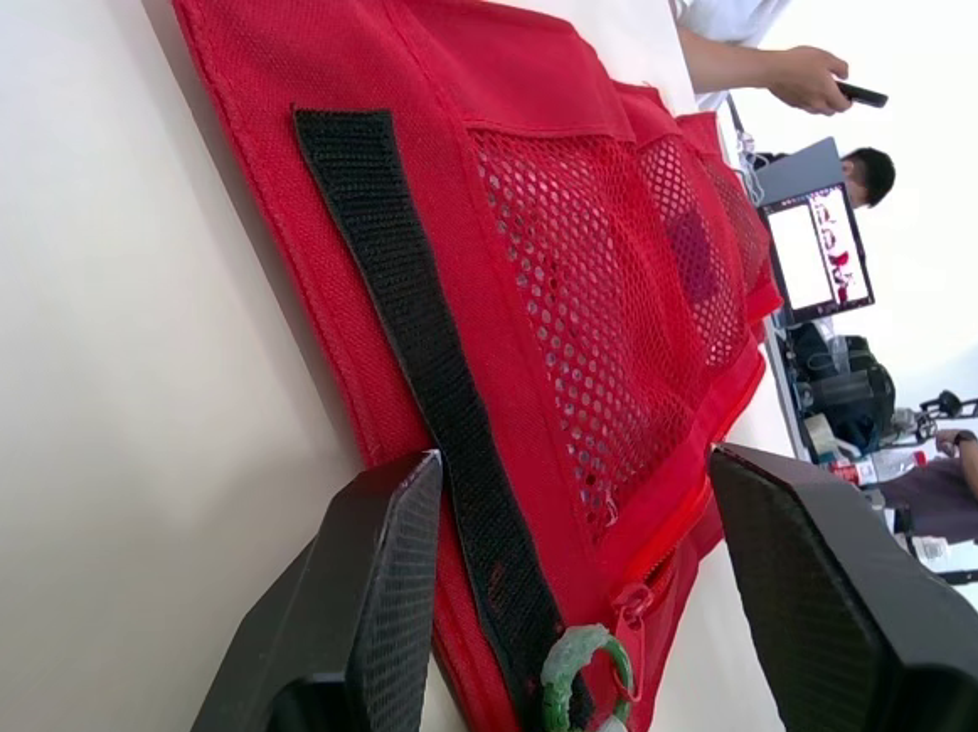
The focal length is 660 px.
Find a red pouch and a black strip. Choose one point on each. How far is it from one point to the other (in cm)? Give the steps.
Red pouch: pixel (600, 268), depth ≈ 15.5 cm
Black strip: pixel (349, 147), depth ≈ 10.8 cm
Gap across the image ≈ 4.8 cm
Depth gap = 15.5 - 10.8 = 4.7 cm
Total distance = sqrt(gap across the image^2 + depth gap^2) = sqrt(4.8^2 + 4.7^2) = 6.7 cm
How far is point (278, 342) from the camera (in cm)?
9.4
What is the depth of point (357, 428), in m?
0.095
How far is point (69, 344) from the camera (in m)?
0.074
